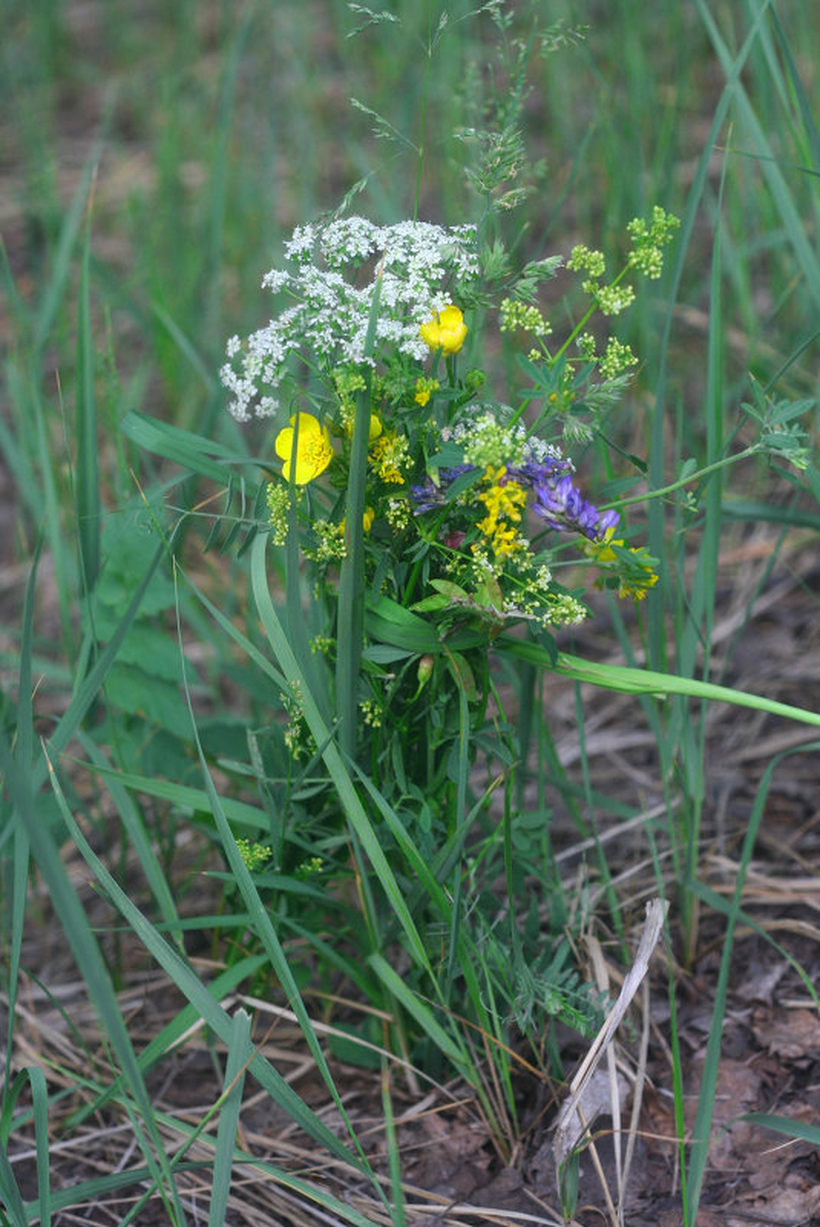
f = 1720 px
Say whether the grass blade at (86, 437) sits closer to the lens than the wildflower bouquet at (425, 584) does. no
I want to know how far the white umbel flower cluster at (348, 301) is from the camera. 0.590 meters
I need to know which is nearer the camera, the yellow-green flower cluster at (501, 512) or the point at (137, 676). the yellow-green flower cluster at (501, 512)
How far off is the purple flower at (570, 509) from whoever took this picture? 0.589 meters
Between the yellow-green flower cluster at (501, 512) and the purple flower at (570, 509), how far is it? 0.025 meters
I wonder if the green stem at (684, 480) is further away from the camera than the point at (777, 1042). no
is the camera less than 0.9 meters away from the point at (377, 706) yes
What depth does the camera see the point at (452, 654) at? 0.607 meters
